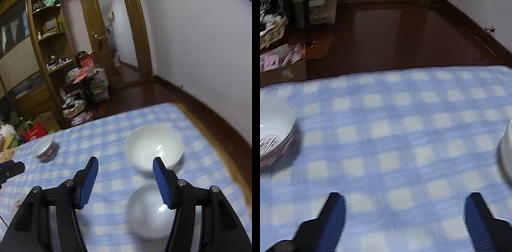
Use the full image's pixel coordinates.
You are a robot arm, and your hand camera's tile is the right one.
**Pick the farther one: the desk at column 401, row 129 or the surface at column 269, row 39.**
It's the surface at column 269, row 39.

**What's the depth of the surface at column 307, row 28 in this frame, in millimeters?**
Roughly 1257 millimeters.

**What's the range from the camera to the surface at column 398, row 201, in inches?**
About 11.8 inches.

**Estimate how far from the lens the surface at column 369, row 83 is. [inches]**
That's 17.1 inches.

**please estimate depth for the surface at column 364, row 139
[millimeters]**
Somewhere near 360 millimeters.

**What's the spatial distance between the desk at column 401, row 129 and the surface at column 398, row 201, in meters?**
Estimated: 0.117 meters.

